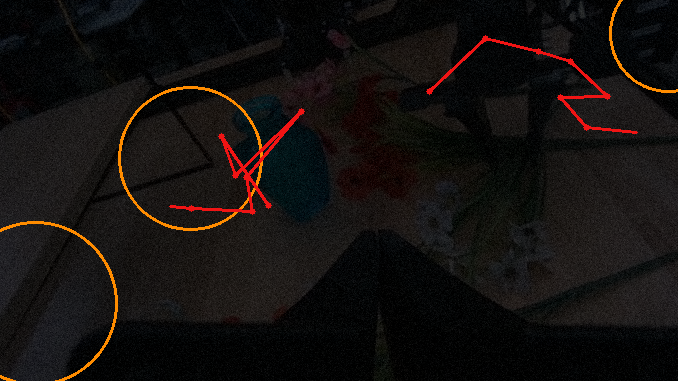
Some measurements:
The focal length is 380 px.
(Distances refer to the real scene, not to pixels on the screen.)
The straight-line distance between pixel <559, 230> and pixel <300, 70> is 0.485 meters.
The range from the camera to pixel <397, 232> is 0.361 meters.
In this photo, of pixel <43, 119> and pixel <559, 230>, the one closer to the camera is pixel <559, 230>.
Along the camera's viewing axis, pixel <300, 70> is 0.652 meters out.
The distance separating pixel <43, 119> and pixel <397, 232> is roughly 0.427 meters.
